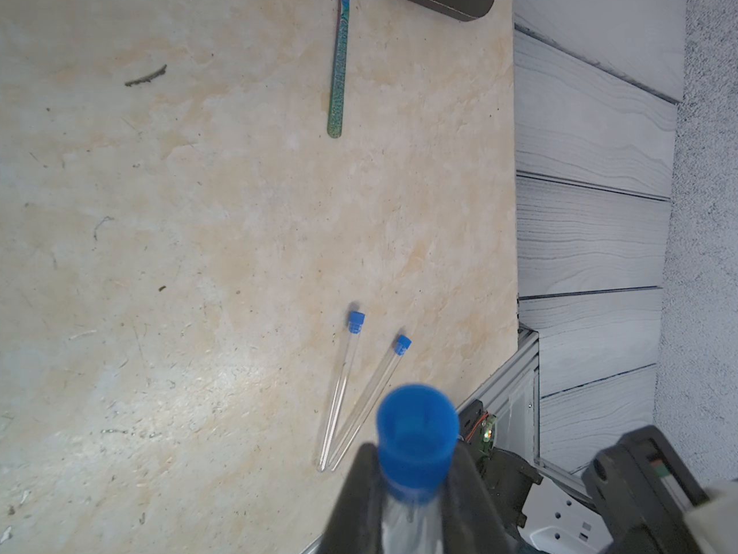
Relative to the camera, the blue cap near x=415, y=416 sits at a depth of 7 cm.
